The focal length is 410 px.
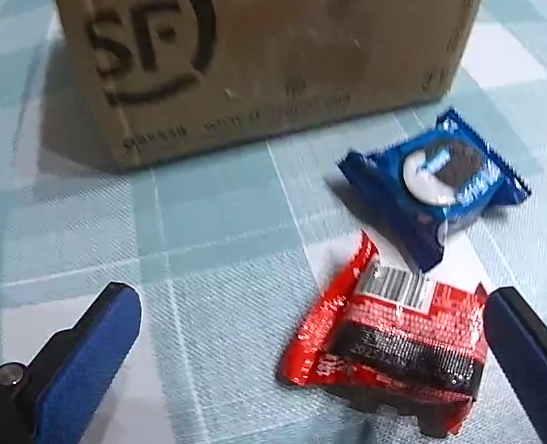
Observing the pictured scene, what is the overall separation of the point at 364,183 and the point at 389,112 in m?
0.069

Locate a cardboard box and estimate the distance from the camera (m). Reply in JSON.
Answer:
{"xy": [269, 43], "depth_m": 0.160}

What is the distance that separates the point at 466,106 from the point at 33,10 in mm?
389

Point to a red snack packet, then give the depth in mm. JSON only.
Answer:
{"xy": [389, 344], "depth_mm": 134}

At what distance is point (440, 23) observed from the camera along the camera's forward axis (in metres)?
0.172

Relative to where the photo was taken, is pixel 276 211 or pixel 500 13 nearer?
pixel 276 211

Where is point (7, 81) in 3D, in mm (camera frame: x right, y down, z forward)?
(-208, -99, 255)

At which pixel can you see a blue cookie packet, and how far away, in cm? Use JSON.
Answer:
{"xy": [433, 183], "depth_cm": 16.8}

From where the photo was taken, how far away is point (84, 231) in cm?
19.1

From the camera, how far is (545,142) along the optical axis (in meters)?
0.217

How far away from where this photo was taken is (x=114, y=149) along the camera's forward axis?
7.28 inches

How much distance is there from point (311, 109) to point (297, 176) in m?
0.035

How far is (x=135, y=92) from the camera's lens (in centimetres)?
16.1

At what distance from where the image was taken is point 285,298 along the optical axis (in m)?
0.174

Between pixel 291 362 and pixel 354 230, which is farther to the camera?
pixel 354 230

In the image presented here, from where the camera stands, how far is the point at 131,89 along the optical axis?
0.521ft

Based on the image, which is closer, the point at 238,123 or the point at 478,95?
the point at 238,123

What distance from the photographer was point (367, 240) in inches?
6.49

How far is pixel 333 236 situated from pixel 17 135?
0.206 meters

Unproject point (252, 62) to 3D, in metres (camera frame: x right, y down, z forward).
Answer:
(-0.010, -0.067, 0.166)
